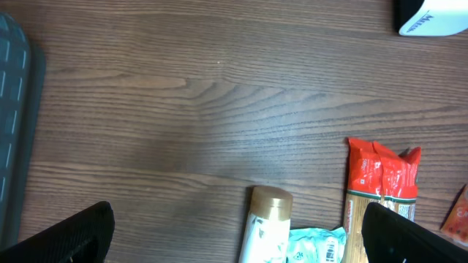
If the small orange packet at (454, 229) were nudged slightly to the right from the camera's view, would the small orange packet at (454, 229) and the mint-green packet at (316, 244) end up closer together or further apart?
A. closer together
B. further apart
B. further apart
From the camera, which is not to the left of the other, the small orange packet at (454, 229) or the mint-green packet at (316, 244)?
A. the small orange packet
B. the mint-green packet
A. the small orange packet
